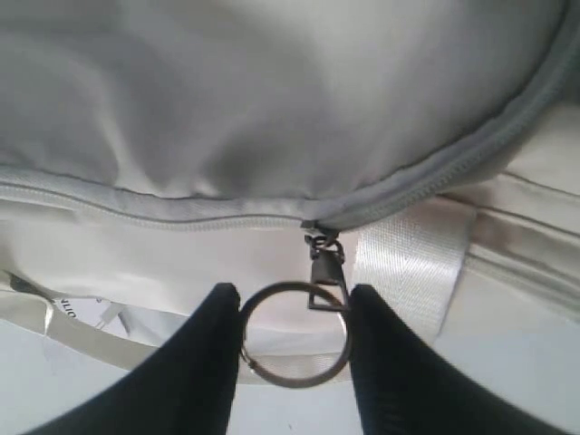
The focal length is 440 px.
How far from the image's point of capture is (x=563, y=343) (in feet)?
0.884

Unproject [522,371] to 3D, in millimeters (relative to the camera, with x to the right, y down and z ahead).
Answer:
(142, 105, 273)

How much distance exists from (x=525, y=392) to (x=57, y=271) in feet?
0.908

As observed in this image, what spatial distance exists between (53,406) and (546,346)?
34.1 cm

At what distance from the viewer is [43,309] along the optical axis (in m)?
0.259

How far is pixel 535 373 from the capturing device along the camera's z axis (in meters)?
0.272

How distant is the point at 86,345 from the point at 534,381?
0.272 meters

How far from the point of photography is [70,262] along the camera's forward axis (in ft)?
0.744

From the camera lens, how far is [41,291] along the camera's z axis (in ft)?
0.802

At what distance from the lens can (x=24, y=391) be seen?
1.108ft

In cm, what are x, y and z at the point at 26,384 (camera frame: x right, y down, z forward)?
(-19.6, 14.0, 33.8)

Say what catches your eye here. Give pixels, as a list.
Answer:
- metal ring (292, 383)
- shiny satin strap (408, 263)
- grey zipper (426, 177)
- white printed label (82, 313)

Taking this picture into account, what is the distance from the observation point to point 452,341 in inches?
11.04

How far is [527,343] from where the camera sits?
27.3 cm

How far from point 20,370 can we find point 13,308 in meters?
0.123
